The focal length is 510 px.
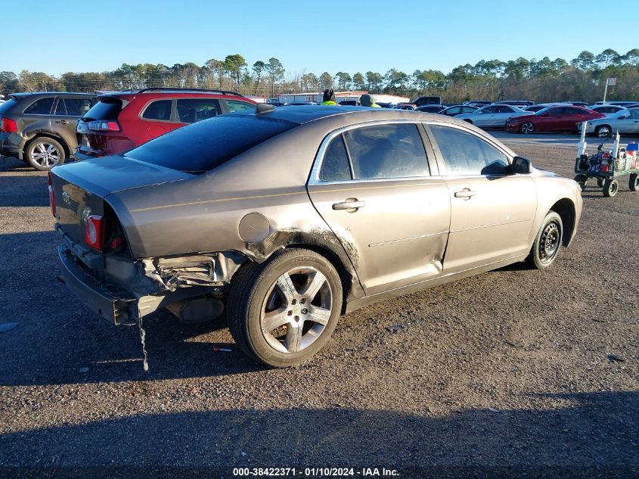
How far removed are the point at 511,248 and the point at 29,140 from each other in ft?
33.9

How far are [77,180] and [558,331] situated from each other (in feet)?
12.4

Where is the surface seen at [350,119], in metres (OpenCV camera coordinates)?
(0.24, -0.91, 3.90)

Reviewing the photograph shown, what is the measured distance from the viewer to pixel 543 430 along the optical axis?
9.52ft

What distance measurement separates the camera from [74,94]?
11.5m

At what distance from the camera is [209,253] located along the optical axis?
3096 mm

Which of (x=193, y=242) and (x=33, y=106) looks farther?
(x=33, y=106)

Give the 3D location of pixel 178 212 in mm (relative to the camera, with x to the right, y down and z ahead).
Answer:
(-818, -158, 2988)

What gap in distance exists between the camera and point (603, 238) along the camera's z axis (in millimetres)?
7082

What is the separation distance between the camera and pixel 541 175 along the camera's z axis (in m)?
5.29

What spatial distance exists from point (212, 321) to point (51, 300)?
5.01ft

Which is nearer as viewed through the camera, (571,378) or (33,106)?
(571,378)

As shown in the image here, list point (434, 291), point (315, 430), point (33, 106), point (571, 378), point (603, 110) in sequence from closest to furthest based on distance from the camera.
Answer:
1. point (315, 430)
2. point (571, 378)
3. point (434, 291)
4. point (33, 106)
5. point (603, 110)

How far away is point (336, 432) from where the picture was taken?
9.35 feet

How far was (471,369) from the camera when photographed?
11.7ft

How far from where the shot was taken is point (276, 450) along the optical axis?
2689 millimetres

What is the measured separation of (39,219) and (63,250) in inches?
168

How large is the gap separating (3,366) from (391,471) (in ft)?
8.75

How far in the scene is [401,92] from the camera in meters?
79.4

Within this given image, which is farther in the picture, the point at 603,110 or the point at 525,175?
the point at 603,110

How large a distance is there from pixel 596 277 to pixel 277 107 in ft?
12.5

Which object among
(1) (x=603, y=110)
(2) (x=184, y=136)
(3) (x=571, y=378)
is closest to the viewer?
(3) (x=571, y=378)

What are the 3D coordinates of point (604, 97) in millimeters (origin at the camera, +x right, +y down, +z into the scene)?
(27736, -13831, 50000)
